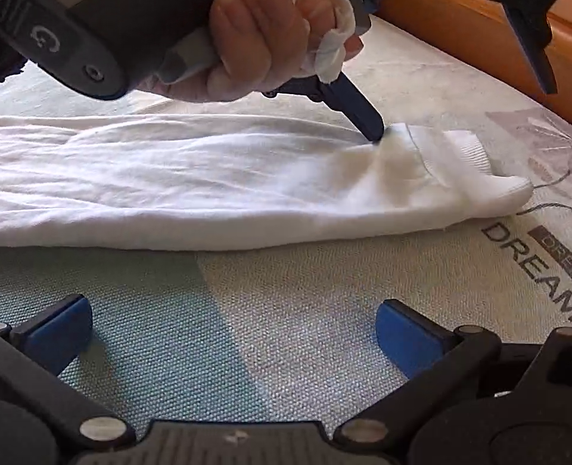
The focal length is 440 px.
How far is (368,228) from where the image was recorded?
0.178 meters

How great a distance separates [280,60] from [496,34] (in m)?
0.340

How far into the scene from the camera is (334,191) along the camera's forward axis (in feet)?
0.665

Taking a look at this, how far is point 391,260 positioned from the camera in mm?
177

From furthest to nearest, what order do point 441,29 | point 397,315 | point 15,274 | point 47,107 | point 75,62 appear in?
1. point 441,29
2. point 47,107
3. point 15,274
4. point 397,315
5. point 75,62

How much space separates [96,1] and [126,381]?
4.37 inches

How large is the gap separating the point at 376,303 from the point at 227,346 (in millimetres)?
57

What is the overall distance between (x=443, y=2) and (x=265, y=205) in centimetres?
35.9

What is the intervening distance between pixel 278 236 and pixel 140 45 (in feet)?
0.317

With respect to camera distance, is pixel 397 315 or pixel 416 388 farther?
pixel 397 315

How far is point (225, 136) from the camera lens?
0.765ft

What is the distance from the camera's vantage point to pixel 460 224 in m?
0.195

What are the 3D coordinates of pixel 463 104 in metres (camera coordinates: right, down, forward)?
(0.135, -0.092, 0.303)

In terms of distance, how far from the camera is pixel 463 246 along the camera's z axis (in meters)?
0.185

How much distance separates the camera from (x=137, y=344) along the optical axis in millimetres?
141

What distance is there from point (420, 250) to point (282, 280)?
0.202 feet

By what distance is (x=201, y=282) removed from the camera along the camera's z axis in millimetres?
163

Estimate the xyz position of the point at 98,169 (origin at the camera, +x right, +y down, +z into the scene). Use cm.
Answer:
(-9.3, -3.1, 20.7)

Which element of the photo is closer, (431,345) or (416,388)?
(416,388)

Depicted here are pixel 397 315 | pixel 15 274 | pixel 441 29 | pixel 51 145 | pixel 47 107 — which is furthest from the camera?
pixel 441 29

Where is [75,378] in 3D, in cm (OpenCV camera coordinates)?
(-6.7, 4.9, 12.8)

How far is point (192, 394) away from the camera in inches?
5.13

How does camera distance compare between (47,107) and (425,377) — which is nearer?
(425,377)
